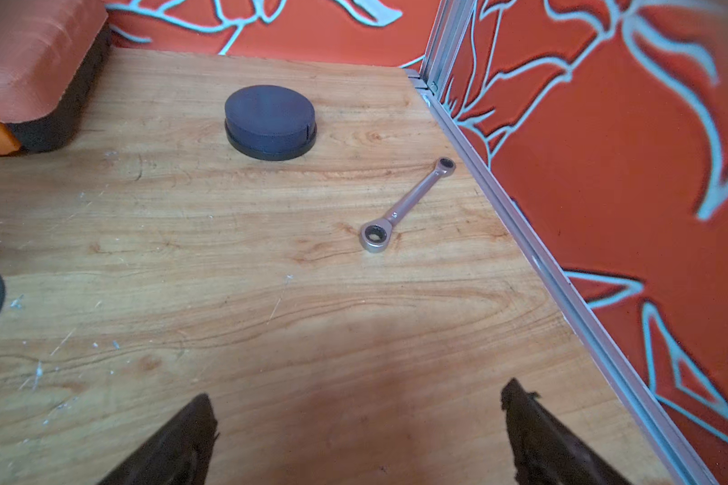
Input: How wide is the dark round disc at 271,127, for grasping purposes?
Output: 7.6 cm.
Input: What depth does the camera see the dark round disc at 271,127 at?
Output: 26.2 cm.
